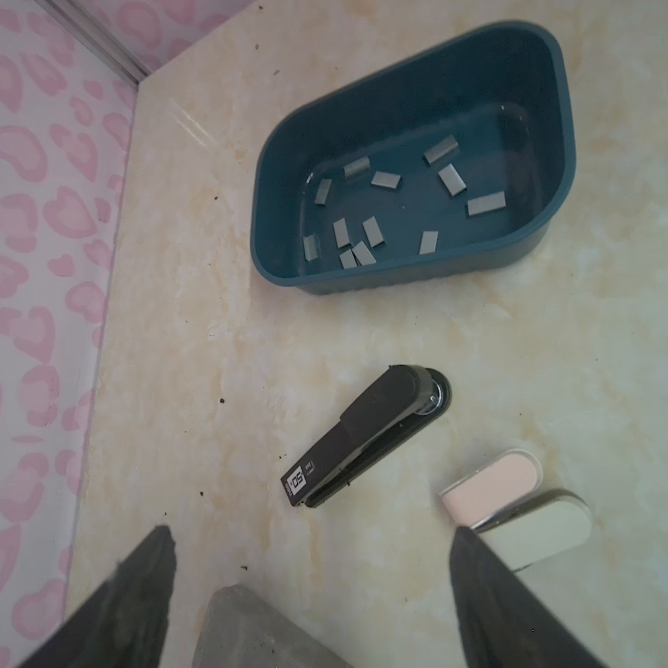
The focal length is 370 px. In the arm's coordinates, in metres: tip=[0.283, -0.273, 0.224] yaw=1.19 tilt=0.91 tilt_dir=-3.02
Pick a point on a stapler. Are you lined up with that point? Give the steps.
Stapler: pixel (402, 402)
Where the gripper would land if lowered straight down: (451, 491)
Offset right in the image ≈ -0.020 m
Offset up in the image ≈ 0.053 m
Image right, in the arm's axes = (cos(yaw), sin(yaw)) = (cos(1.19), sin(1.19)) = (0.372, 0.928)
Image up, in the arm's axes = (-sin(yaw), cos(yaw)) = (-0.928, 0.372)
Move = offset right * image right + offset up * image up = -0.020 * (0.372, 0.928) + 0.053 * (-0.928, 0.372) = (-0.057, 0.001) m
Target = tip + move = (0.283, -0.273) + (-0.057, 0.001) = (0.226, -0.272) m
Length of the move = sqrt((-0.057)^2 + 0.001^2) = 0.057 m
Lined up (within 0.02 m)? 0.057 >= 0.02, so no
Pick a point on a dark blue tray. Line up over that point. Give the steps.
Dark blue tray: pixel (484, 89)
Where the gripper would land if lowered straight down: (451, 491)
Offset right in the image ≈ 0.057 m
Offset up in the image ≈ 0.288 m
Image right, in the arm's axes = (cos(yaw), sin(yaw)) = (cos(1.19), sin(1.19)) = (0.372, 0.928)
Image up, in the arm's axes = (-sin(yaw), cos(yaw)) = (-0.928, 0.372)
Move = offset right * image right + offset up * image up = 0.057 * (0.372, 0.928) + 0.288 * (-0.928, 0.372) = (-0.246, 0.160) m
Target = tip + move = (0.283, -0.273) + (-0.246, 0.160) = (0.037, -0.113) m
Length of the move = sqrt((-0.246)^2 + 0.160^2) = 0.293 m
Lined up before moving (within 0.02 m)? 0.293 >= 0.02, so no
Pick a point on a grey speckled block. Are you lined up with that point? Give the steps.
Grey speckled block: pixel (246, 636)
Where the gripper would land if lowered straight down: (451, 491)
Offset right in the image ≈ -0.163 m
Offset up in the image ≈ -0.103 m
Image right, in the arm's axes = (cos(yaw), sin(yaw)) = (cos(1.19), sin(1.19)) = (0.372, 0.928)
Image up, in the arm's axes = (-sin(yaw), cos(yaw)) = (-0.928, 0.372)
Move = offset right * image right + offset up * image up = -0.163 * (0.372, 0.928) + (-0.103) * (-0.928, 0.372) = (0.035, -0.190) m
Target = tip + move = (0.283, -0.273) + (0.035, -0.190) = (0.318, -0.463) m
Length of the move = sqrt(0.035^2 + (-0.190)^2) = 0.193 m
Lined up (within 0.02 m)? 0.193 >= 0.02, so no
